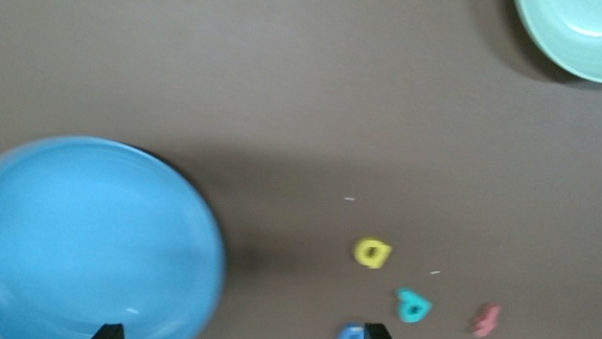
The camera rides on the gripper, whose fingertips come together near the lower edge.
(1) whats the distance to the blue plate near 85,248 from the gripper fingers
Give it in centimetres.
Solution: 21.6 centimetres
